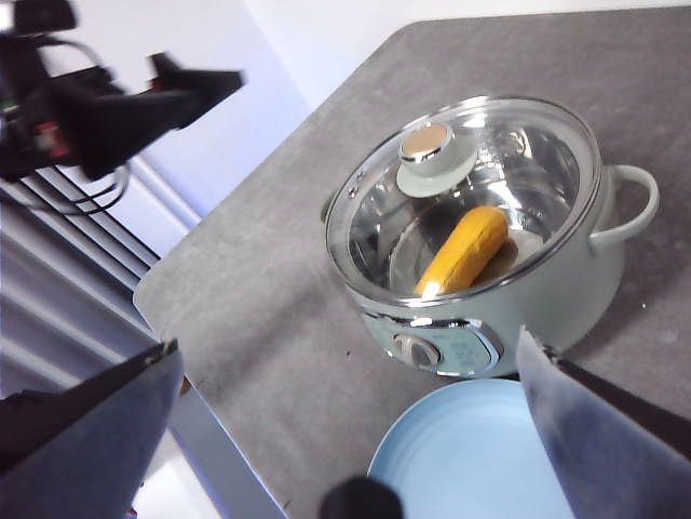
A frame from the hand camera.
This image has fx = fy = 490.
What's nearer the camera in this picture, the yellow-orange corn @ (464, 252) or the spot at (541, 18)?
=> the yellow-orange corn @ (464, 252)
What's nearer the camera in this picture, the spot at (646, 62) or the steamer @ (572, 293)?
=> the steamer @ (572, 293)
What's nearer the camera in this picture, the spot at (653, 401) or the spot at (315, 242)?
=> the spot at (653, 401)
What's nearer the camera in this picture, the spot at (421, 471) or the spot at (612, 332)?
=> the spot at (421, 471)
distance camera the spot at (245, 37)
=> 140.8 cm
